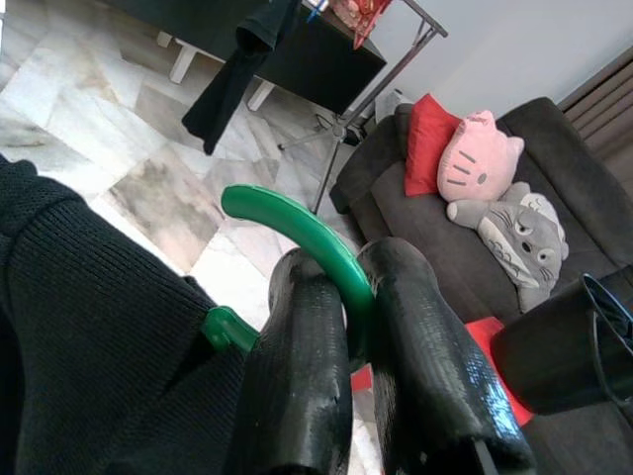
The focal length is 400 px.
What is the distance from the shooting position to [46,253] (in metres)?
0.110

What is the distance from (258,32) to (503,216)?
97.7 centimetres

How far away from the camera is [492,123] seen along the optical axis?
4.614 ft

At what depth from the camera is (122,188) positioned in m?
1.092

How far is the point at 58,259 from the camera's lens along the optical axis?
11.0cm

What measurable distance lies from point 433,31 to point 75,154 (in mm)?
1172

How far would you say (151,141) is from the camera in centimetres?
127.1

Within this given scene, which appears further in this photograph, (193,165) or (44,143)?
(193,165)

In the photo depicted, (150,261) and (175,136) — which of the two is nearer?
(150,261)

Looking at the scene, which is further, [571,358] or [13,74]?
[13,74]

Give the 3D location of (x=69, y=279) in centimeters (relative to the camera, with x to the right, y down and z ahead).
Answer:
(-6.9, 1.2, 10.9)

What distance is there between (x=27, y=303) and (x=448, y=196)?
145.6 centimetres

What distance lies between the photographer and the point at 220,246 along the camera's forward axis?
1.186m

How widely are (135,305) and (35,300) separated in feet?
0.099

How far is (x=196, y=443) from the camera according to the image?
0.356ft

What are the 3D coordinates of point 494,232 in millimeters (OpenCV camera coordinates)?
(595, -12, 1369)

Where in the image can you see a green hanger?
(288, 223)

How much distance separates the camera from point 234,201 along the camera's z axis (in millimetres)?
82
